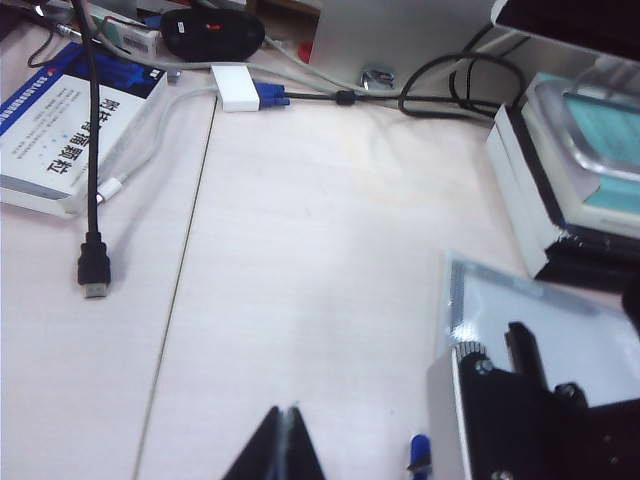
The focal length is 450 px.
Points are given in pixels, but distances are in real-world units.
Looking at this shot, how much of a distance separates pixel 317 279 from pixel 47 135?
240mm

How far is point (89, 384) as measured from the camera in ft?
0.913

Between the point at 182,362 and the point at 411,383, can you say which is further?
the point at 411,383

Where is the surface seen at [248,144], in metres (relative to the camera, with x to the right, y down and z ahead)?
(-0.078, -0.094, 0.443)

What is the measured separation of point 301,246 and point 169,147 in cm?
15.4

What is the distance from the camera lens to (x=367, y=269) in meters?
0.388

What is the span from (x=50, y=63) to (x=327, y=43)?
28.1 cm

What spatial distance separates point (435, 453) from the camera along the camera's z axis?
198 mm

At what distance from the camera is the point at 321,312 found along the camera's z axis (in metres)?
0.351

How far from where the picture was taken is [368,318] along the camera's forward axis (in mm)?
359

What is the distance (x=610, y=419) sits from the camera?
8.31 inches

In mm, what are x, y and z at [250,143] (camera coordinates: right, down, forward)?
(-76, -96, 445)

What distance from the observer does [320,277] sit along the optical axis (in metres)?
0.370

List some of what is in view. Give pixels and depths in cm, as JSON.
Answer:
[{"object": "plug", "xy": [93, 274], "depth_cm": 30.9}]

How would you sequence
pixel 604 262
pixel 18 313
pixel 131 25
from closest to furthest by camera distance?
pixel 18 313, pixel 604 262, pixel 131 25

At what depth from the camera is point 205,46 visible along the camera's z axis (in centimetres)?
48.0

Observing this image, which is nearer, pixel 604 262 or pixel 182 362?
pixel 182 362

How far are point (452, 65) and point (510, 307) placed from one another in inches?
11.13
